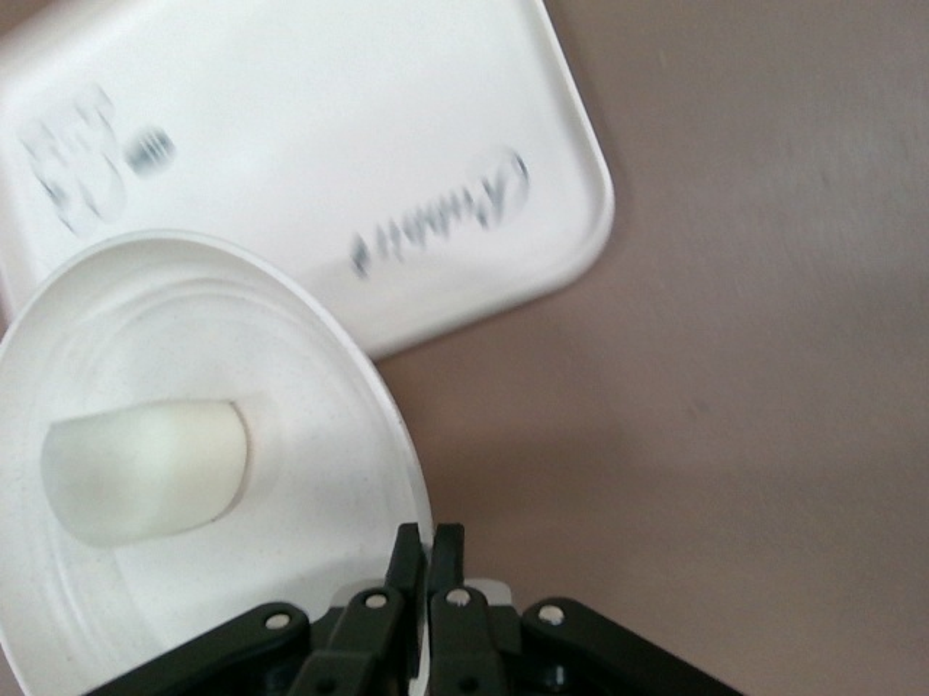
How far is the plate at column 189, row 580 from the tray at column 336, row 129?

188 mm

Edge to edge, how wide is the bun?

41 mm

Depth of the plate from the viewer?

186 mm

